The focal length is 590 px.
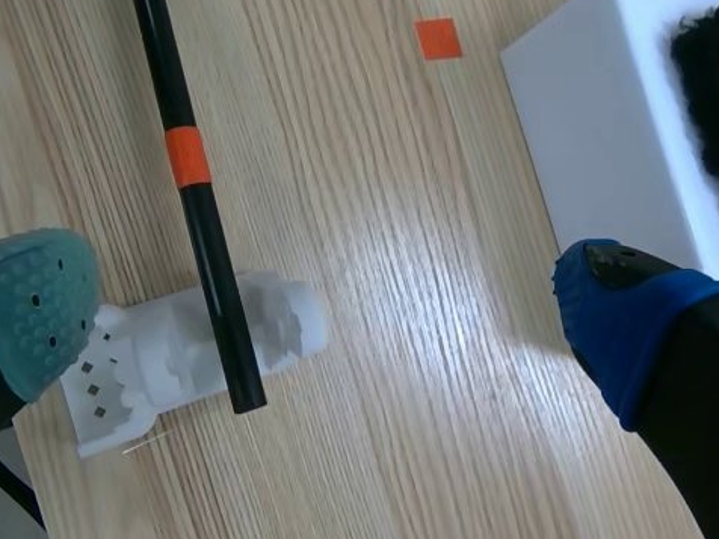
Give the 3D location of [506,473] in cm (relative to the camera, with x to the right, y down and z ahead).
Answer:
(6.6, 9.1, 26.5)

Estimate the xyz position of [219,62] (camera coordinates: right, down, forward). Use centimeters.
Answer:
(-5.7, -8.4, 23.9)

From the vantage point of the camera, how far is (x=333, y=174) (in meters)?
0.250

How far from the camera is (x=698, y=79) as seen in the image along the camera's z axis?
207mm

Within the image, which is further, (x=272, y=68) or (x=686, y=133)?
(x=272, y=68)

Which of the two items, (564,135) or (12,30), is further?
(564,135)

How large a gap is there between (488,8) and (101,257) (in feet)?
0.676

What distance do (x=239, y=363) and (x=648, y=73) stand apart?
6.98 inches

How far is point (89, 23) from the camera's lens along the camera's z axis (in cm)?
22.4

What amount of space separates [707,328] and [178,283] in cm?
19.2

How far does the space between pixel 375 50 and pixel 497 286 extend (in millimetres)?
120

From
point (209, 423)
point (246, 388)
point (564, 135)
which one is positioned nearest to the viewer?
point (246, 388)

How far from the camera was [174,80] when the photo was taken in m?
0.208

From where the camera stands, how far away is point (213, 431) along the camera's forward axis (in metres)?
0.230

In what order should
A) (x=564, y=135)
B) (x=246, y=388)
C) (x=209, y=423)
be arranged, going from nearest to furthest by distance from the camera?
1. (x=246, y=388)
2. (x=209, y=423)
3. (x=564, y=135)

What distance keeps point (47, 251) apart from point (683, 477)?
4.14 inches

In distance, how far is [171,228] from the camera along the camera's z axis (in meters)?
0.229

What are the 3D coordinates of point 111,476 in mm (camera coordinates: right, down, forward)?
(-90, 75, 219)

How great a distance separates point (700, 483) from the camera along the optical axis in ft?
0.264

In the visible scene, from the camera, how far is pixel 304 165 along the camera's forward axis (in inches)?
9.70

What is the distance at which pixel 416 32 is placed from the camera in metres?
0.265

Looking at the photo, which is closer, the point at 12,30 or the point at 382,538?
the point at 12,30

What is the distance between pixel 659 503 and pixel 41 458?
274 millimetres
